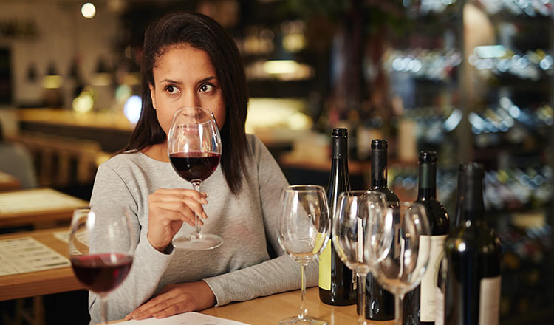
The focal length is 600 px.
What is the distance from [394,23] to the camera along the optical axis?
3.91m

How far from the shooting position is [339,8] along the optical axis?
152 inches

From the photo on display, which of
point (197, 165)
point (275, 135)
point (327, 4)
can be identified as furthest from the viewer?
point (275, 135)

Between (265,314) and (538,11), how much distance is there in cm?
358

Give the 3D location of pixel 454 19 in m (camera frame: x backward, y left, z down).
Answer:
(-3.82, -1.14, -0.91)

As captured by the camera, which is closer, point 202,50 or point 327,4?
point 202,50

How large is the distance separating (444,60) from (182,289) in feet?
10.6

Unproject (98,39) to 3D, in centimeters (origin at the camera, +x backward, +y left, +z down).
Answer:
(-1197, 357, -246)

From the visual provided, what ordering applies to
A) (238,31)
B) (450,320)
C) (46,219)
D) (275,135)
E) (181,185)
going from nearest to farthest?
1. (450,320)
2. (181,185)
3. (46,219)
4. (275,135)
5. (238,31)

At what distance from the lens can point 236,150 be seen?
163 centimetres

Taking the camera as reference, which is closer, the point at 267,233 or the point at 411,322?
the point at 411,322

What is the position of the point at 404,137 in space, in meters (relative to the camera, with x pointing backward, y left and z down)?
(-3.81, -0.81, -0.16)

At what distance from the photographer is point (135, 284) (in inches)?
49.1

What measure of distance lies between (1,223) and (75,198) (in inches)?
23.3

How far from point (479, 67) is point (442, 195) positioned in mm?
890

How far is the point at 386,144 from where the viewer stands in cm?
119

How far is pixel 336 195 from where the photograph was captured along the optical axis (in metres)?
1.37

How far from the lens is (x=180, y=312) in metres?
1.25

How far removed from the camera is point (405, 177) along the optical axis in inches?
162

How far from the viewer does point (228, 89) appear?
1.52 metres

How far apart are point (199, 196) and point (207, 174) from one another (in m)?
0.20

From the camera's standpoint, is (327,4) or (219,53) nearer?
(219,53)

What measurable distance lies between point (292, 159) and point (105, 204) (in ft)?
10.9
